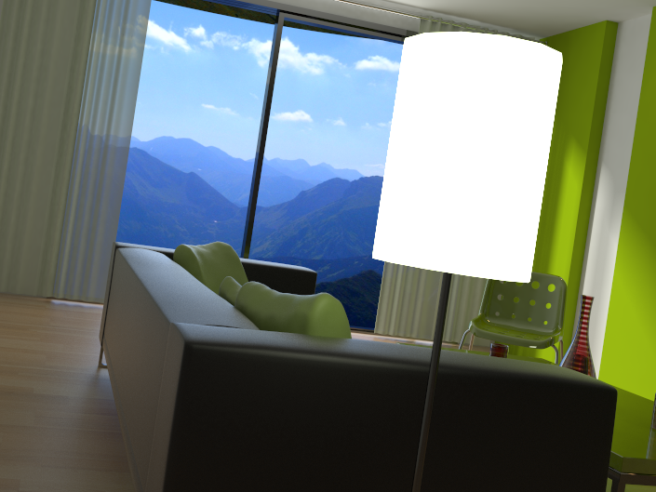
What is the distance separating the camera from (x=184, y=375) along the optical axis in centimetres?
163

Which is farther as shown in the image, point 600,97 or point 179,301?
point 600,97

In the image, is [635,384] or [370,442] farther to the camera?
[635,384]

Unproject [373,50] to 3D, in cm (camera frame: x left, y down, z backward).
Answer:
(-70, -301, -1263)

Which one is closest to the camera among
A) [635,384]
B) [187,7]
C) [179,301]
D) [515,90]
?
[515,90]

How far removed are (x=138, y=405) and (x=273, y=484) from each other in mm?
682

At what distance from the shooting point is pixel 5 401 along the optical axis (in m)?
3.20

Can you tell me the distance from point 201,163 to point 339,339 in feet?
35.3

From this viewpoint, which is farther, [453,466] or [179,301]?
[179,301]

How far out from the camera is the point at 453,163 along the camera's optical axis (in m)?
1.36

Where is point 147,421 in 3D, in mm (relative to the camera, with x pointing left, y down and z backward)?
(443, 431, -2023)

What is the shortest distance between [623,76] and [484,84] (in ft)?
17.0

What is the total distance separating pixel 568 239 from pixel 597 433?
180 inches

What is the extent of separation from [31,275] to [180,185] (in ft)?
21.8

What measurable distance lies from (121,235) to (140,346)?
33.0 feet

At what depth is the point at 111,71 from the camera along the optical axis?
5.86 metres

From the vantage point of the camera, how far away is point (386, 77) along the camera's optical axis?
41.4 ft

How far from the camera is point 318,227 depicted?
41.8 feet

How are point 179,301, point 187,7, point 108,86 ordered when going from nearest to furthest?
1. point 179,301
2. point 108,86
3. point 187,7

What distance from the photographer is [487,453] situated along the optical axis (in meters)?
1.84

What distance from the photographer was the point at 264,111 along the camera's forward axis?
6.39 metres

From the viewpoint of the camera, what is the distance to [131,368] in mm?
2509

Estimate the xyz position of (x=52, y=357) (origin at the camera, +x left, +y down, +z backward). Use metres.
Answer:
(1.38, 0.56, -4.08)
